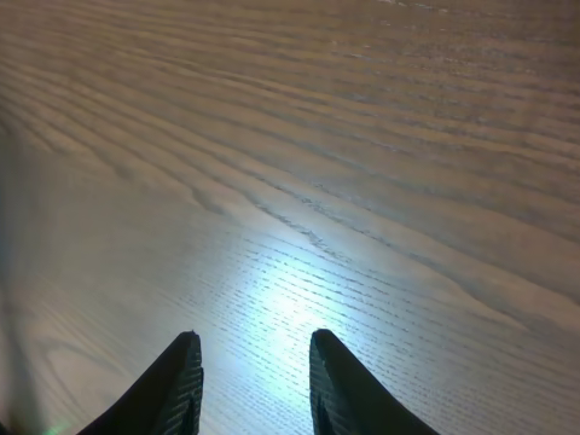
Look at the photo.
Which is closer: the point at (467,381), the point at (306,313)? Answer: the point at (467,381)
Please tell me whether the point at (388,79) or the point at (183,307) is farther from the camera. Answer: the point at (183,307)
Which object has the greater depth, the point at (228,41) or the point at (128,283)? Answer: the point at (128,283)
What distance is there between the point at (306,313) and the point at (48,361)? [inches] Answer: about 12.4 inches
